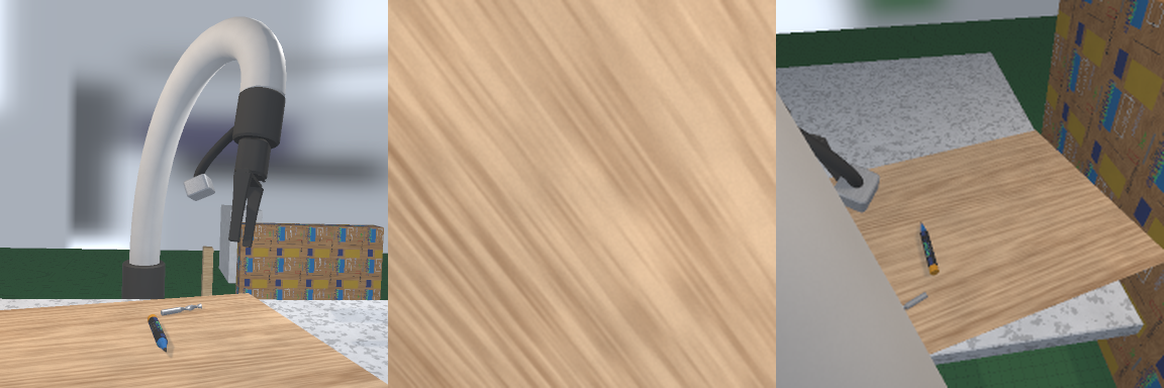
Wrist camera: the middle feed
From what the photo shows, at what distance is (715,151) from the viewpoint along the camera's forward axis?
0.180 m

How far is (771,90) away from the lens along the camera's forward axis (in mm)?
170

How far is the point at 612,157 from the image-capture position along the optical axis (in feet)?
0.620

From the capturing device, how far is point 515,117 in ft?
0.632

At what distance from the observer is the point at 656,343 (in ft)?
0.685

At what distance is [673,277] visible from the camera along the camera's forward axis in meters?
0.198
